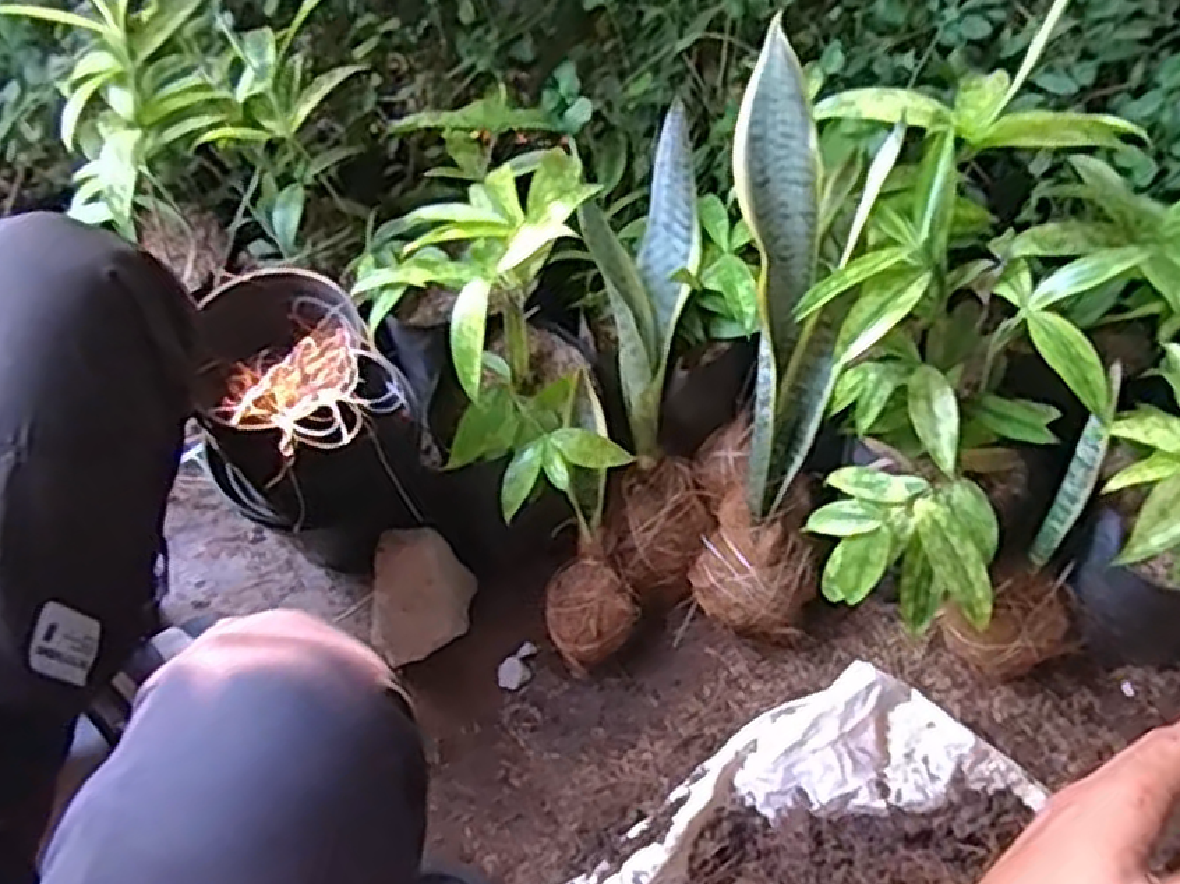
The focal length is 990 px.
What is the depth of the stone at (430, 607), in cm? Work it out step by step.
Edges: (424, 527), (424, 660)
Actual size ≈ 11.8 cm
Size in pixels = 660 − 527 = 133 px
Depth = focal length × actual size / size in pixels = 990 × 11.8 / 133 = 87.8 cm
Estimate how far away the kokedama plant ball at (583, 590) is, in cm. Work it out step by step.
Edges: (490, 362), (638, 622)
Actual size ≈ 25.0 cm
Size in pixels = √((638 − 490)² + (622 − 362)²) = 299 px
Depth = focal length × actual size / size in pixels = 990 × 25.0 / 299 = 82.8 cm
